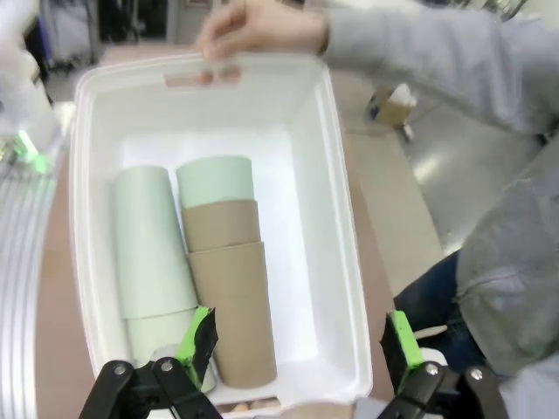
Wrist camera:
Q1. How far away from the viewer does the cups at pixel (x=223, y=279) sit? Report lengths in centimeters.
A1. approx. 26.0 cm

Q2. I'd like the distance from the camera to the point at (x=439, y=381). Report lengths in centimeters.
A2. approx. 8.0 cm

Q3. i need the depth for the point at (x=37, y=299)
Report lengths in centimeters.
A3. approx. 41.1 cm

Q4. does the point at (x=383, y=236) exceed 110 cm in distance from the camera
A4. yep

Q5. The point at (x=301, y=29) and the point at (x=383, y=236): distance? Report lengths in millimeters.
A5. approx. 1448 mm

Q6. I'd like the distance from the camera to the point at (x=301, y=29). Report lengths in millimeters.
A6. approx. 254 mm

